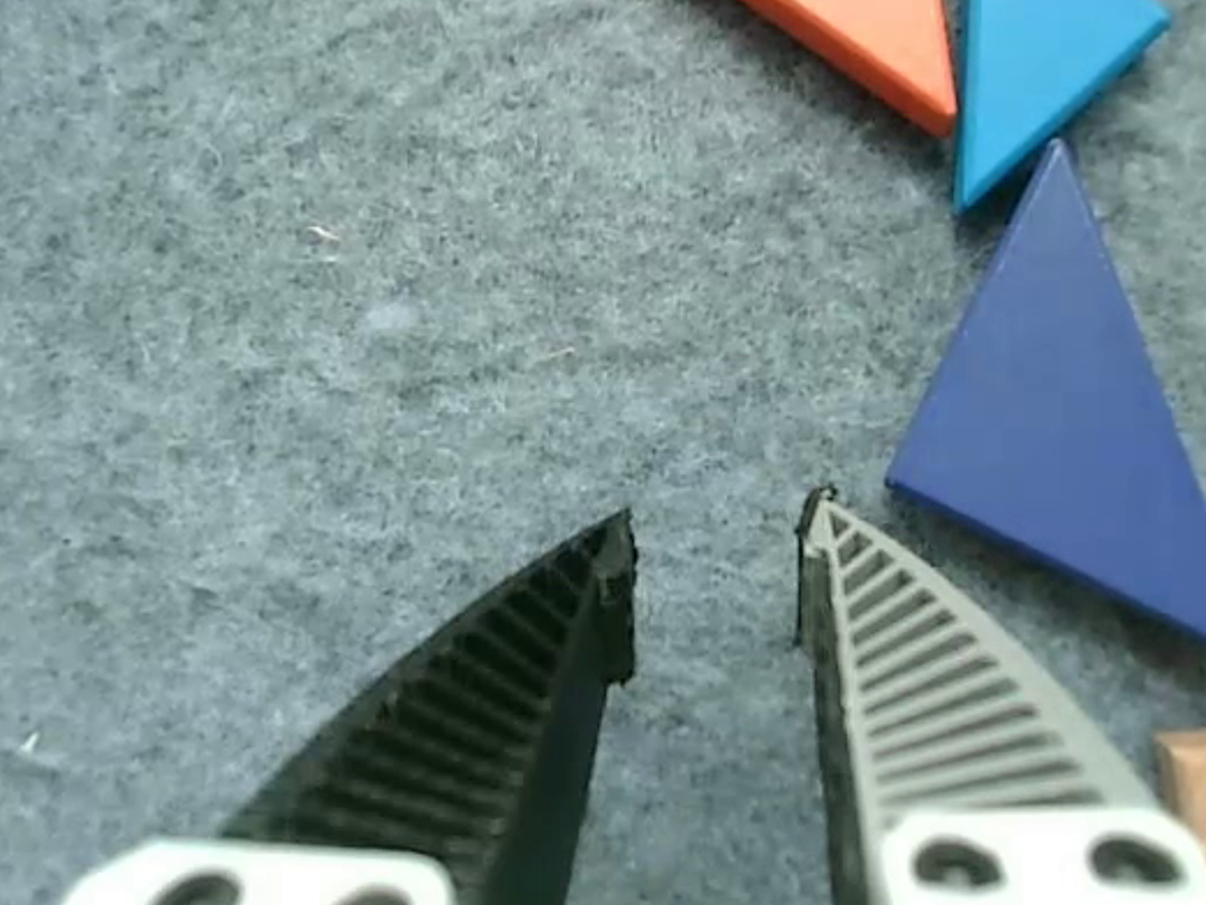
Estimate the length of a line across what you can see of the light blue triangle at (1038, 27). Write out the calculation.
True size ≈ 2.4 cm
Edges: (958, 24), (1160, 32)
Apparent size = sqrt((1160 - 958)^2 + (32 - 24)^2) = 202 px
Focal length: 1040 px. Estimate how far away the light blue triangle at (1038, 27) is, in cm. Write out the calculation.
Distance = focal length * true size / apparent size = 1040 * 2.4 / 202 = 12.4 cm
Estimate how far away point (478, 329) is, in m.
0.145
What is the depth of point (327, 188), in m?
0.150
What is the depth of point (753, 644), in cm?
13.6
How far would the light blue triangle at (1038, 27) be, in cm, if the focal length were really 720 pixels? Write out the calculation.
Distance = focal length * true size / apparent size = 720 * 2.4 / 202 = 8.6 cm
